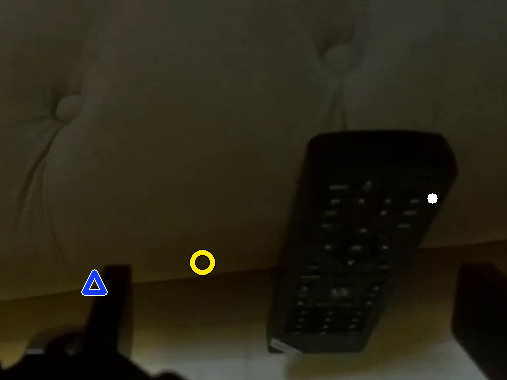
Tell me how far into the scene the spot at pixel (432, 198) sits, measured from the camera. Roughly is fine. 9 inches.
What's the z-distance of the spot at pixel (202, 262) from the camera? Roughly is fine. 12 inches.
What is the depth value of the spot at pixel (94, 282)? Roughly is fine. 13 inches.
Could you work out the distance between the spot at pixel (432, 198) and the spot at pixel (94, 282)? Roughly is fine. 7 inches.
